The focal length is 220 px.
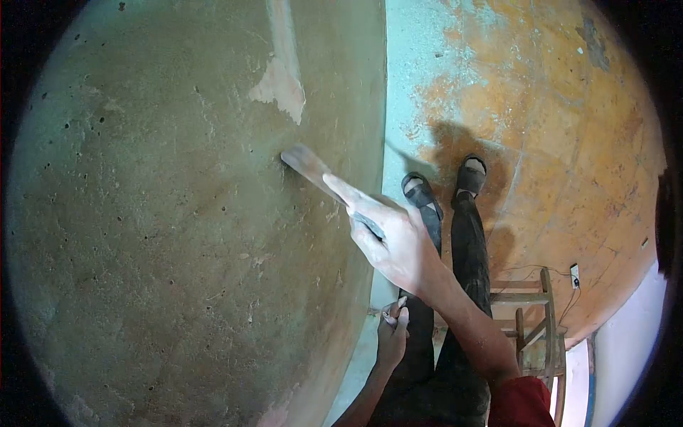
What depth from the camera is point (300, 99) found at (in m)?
0.211

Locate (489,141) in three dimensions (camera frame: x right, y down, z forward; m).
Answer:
(0.581, -0.319, 0.654)

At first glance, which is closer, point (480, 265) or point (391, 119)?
point (480, 265)

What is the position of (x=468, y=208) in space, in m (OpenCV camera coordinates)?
(0.477, -0.060, 0.707)

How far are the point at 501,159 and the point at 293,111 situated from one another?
2.782ft

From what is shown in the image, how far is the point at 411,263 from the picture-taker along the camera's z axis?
0.211 meters

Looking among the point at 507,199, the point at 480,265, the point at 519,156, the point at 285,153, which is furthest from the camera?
the point at 507,199

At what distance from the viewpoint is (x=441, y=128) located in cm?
71.0

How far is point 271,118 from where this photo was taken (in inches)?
6.93

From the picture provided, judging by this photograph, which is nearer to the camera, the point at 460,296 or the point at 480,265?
the point at 460,296

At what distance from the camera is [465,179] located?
778mm

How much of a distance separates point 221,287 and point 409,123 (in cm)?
81.8

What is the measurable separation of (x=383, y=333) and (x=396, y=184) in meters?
0.670

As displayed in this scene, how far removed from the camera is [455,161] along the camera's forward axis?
76.7 cm

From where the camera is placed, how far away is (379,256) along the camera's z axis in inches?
8.76

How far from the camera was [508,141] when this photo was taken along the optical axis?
0.611 meters

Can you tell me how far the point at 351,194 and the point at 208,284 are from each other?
0.509 feet

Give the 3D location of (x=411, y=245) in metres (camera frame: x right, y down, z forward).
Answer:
(0.071, 0.021, 0.207)

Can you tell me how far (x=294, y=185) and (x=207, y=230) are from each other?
0.129 metres

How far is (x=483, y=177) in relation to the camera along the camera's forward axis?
2.406ft

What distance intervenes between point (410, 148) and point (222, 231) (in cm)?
81.9

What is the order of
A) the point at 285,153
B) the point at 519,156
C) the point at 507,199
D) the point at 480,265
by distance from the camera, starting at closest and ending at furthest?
the point at 285,153
the point at 480,265
the point at 519,156
the point at 507,199

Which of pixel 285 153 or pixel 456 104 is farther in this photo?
pixel 456 104
